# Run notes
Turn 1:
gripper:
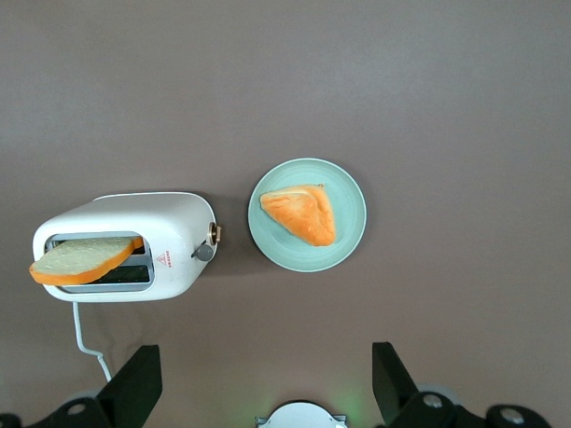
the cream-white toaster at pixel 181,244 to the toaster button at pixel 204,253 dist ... 3.6 cm.
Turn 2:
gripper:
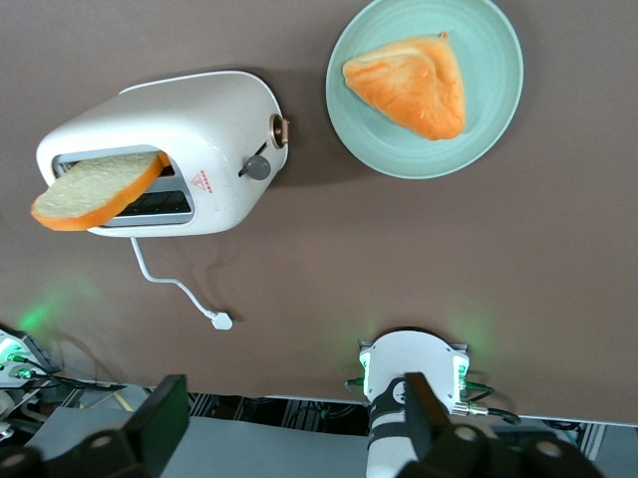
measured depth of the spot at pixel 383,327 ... 66.4 cm.
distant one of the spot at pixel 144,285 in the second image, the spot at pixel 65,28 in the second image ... The spot at pixel 144,285 in the second image.
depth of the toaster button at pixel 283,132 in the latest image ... 43.5 cm.
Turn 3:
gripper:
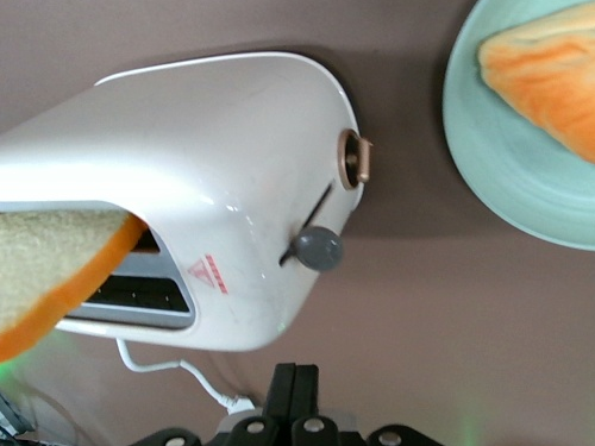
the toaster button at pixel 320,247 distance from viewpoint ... 21.5 cm.
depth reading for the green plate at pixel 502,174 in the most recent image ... 29.4 cm.
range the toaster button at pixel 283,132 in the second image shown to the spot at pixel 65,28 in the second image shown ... 30.1 cm.
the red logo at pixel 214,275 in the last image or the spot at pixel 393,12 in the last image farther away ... The spot at pixel 393,12 in the last image.
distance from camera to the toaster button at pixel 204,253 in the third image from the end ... 50.8 cm.
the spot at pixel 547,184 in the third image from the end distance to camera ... 59.7 cm.
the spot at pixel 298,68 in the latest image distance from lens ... 28.2 cm.
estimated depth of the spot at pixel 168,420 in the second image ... 12.3 cm.
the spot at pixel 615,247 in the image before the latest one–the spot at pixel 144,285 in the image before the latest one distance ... 76.3 cm.
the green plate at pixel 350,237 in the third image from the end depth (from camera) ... 62.3 cm.
